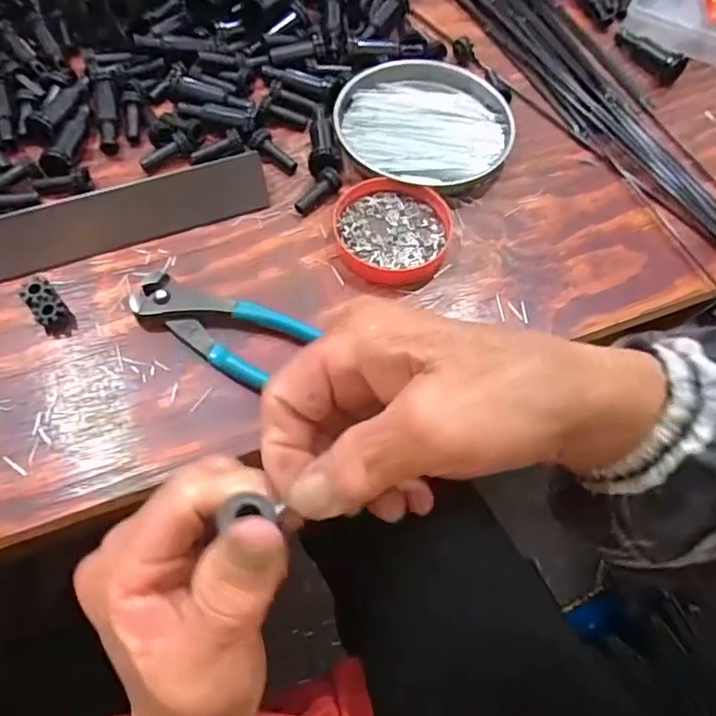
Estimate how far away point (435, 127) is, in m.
0.452
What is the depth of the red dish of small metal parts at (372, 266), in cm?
41.2
